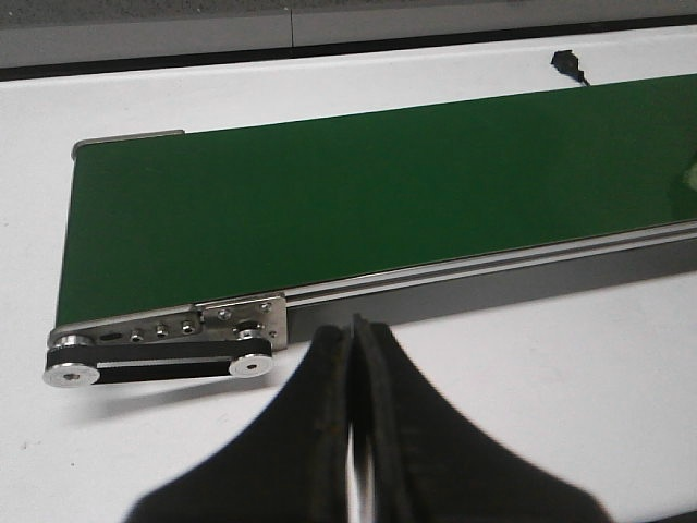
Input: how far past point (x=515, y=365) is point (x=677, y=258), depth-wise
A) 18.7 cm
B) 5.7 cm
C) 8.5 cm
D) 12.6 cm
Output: B
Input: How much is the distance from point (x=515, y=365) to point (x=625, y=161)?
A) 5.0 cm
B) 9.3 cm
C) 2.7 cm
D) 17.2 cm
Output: D
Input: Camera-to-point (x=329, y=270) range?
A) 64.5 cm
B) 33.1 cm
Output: B
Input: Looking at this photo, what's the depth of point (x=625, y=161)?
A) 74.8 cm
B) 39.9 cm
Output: B
